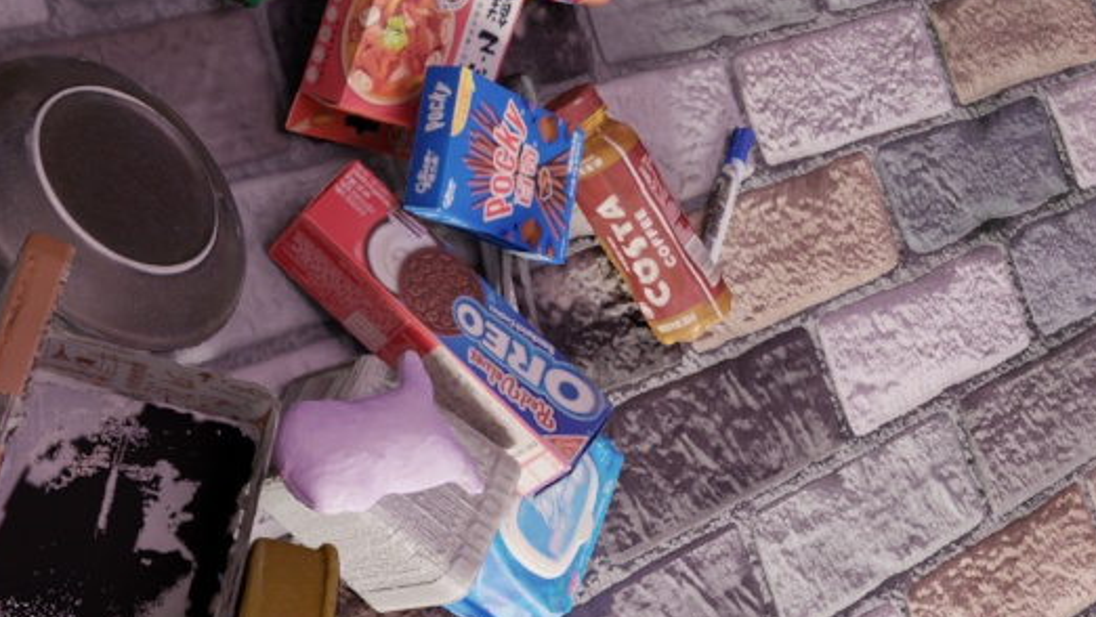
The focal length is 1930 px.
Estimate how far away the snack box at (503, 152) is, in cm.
113.0
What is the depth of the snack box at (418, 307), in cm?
108.4
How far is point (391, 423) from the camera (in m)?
0.955
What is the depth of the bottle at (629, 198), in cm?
124.6
